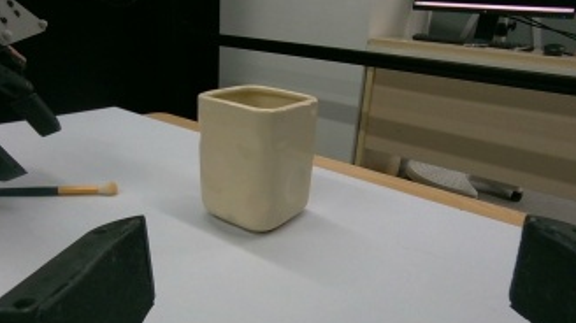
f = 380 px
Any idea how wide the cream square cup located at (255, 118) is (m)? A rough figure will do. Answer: 0.09 m
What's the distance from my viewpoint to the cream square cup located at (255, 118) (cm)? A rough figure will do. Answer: 28 cm
